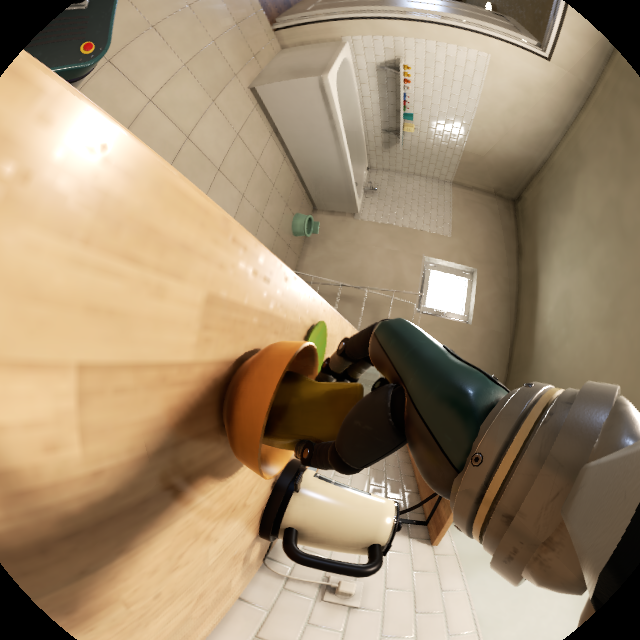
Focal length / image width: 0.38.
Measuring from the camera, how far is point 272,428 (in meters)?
0.17

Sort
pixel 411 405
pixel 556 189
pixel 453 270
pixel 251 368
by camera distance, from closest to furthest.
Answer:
pixel 411 405, pixel 251 368, pixel 556 189, pixel 453 270

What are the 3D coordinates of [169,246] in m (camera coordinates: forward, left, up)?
(0.093, 0.069, 0.034)

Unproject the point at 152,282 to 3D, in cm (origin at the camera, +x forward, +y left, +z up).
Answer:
(8.9, 7.4, 1.7)

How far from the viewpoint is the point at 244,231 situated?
148 mm

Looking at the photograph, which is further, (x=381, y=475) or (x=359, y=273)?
(x=359, y=273)

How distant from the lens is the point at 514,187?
6.087 ft

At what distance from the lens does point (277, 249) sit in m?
2.08

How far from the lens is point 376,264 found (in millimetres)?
2405

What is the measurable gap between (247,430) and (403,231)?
2636mm

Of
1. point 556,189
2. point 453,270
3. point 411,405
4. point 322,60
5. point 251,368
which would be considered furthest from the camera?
point 453,270

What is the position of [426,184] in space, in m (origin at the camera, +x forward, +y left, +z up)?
(2.365, -1.260, 1.603)

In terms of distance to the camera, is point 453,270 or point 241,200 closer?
point 241,200

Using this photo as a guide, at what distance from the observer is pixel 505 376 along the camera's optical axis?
1950mm

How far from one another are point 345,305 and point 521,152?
98.39 inches

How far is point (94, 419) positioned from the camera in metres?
0.06

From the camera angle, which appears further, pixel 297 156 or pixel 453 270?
pixel 453 270

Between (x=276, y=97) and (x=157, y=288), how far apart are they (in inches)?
68.81

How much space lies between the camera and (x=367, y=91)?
1.41 meters

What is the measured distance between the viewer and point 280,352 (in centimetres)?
16.3

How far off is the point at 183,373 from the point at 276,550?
2.044ft

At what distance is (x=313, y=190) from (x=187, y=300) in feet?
8.15

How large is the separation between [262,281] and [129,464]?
15.7 centimetres
